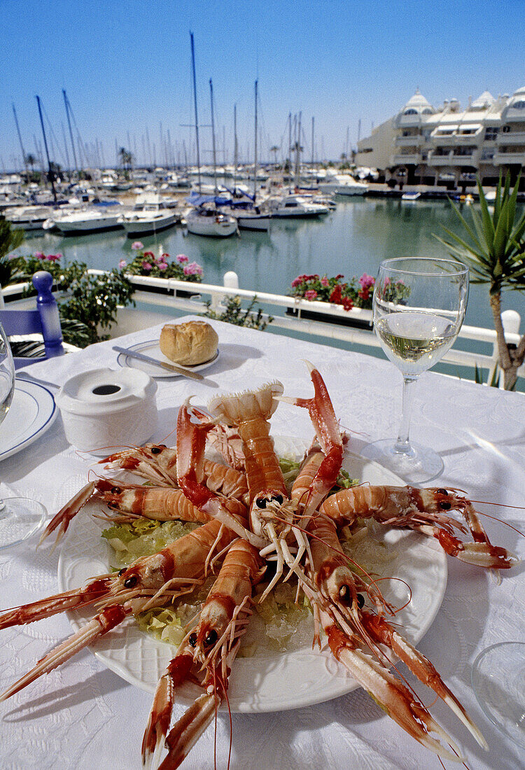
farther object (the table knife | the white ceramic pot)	The table knife
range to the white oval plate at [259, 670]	13.0 in
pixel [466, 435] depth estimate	24.9 in
